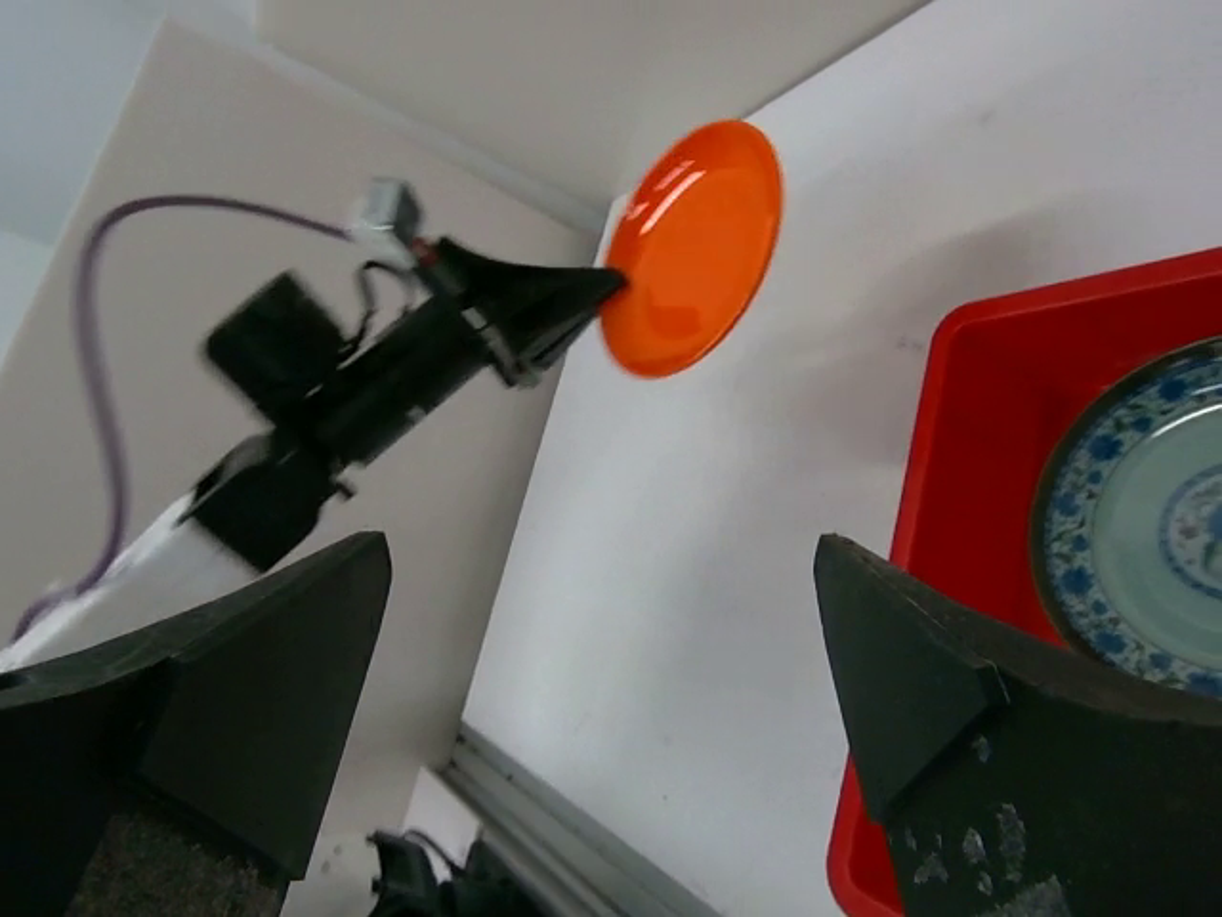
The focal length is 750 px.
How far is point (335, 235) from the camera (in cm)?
89.3
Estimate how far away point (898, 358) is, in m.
0.500
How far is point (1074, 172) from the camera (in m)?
0.433
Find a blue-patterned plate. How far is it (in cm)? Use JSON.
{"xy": [1127, 514], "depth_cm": 30.7}
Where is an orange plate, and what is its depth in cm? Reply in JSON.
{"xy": [697, 230], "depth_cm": 44.6}
